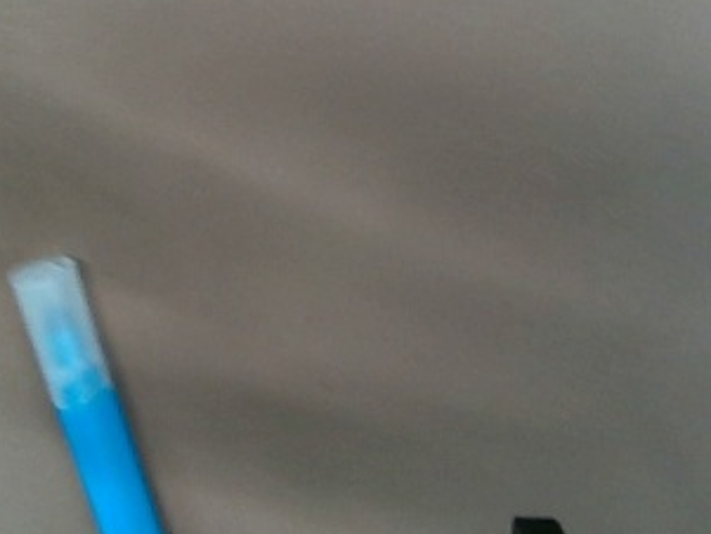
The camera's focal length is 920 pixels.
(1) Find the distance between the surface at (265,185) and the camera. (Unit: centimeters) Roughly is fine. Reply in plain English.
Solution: From the viewpoint of this photo, the surface at (265,185) is 21 centimeters away.
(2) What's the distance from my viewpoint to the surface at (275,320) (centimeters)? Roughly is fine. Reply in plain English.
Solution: Seen from the camera, the surface at (275,320) lies at a depth of 23 centimeters.
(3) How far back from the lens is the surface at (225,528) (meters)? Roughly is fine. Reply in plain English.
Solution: The z-distance from the camera to the surface at (225,528) is 0.26 meters.
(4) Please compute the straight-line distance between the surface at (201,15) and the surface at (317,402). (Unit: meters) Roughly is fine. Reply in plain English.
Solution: The real-world distance between the surface at (201,15) and the surface at (317,402) is approximately 0.10 meters.
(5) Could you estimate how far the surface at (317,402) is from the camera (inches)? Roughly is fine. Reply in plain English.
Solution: Relative to the camera, the surface at (317,402) sits at a depth of 9 inches.
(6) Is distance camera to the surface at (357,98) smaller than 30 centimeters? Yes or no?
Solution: Yes
